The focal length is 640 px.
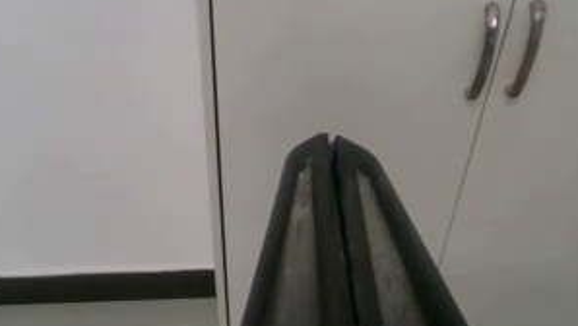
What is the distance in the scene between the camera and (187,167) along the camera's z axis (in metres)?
1.06

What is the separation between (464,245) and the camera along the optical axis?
0.80 metres

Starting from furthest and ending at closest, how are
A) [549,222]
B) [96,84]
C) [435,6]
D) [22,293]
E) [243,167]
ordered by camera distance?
[22,293] → [96,84] → [549,222] → [243,167] → [435,6]

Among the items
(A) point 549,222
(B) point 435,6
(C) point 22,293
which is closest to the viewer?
(B) point 435,6

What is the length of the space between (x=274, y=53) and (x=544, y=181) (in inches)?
14.36

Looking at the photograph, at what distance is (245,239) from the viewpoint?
73.3cm

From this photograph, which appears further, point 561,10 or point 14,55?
point 14,55

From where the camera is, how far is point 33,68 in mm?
924

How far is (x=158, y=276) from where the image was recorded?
1215mm

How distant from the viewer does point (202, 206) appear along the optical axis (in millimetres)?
1124

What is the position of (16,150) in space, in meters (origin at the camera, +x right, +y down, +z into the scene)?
(-0.434, -0.020, 1.011)

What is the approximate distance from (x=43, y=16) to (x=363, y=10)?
1.668 feet

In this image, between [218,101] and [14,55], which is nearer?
[218,101]

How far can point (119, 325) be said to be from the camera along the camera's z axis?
1.21 meters

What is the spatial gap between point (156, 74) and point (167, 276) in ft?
1.46

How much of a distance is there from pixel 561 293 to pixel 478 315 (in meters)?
0.12

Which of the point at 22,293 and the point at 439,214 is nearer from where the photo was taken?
the point at 439,214

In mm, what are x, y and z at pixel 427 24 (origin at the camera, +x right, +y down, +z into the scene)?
(126, -126, 586)

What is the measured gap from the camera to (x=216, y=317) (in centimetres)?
123.0

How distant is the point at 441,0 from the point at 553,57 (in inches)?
5.50

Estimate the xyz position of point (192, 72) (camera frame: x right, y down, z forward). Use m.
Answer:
(-0.141, -0.133, 0.945)

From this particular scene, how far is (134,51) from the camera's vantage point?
0.92m

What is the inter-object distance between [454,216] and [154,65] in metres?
0.48
